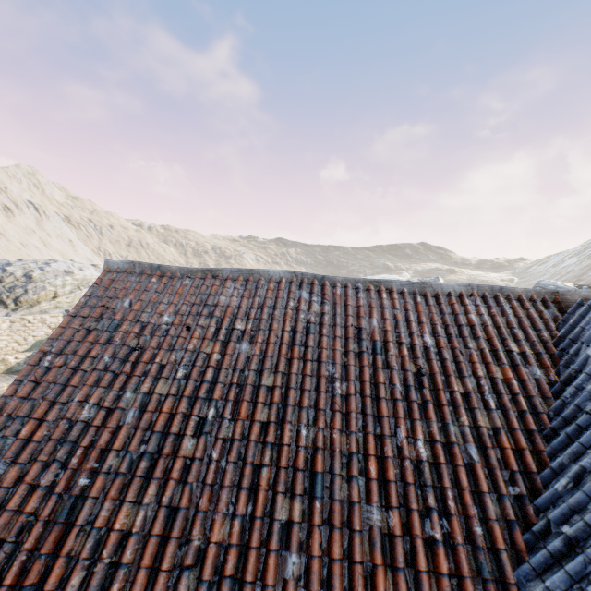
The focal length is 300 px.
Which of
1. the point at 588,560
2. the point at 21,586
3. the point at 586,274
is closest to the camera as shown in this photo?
the point at 588,560

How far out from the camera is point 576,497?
2678mm

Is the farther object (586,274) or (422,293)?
(586,274)

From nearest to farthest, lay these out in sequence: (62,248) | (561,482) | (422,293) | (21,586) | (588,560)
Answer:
1. (588,560)
2. (21,586)
3. (561,482)
4. (422,293)
5. (62,248)

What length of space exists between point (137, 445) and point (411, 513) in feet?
9.67

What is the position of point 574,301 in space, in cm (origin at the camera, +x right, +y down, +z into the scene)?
(424, 9, 448)

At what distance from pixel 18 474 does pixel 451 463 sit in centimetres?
459

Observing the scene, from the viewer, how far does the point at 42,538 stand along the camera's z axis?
2.76 metres

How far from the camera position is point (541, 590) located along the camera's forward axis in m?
2.36

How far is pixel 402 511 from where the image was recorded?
2.90 meters

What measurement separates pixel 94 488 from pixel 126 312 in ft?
8.01

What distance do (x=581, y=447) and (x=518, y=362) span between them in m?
1.18

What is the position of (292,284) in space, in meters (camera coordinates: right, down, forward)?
(-0.05, -0.18, 4.97)

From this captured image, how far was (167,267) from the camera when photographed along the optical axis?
5.27 meters

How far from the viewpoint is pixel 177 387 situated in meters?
3.77

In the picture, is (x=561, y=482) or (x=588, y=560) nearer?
(x=588, y=560)

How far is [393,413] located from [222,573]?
90.5 inches

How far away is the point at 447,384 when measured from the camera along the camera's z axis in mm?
3824

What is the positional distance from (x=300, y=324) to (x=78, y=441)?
301 cm

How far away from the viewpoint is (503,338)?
4262 mm

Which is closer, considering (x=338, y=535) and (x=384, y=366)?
(x=338, y=535)

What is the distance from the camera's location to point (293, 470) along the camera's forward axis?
314cm

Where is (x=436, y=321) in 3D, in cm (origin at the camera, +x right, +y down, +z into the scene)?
(214, 40, 448)
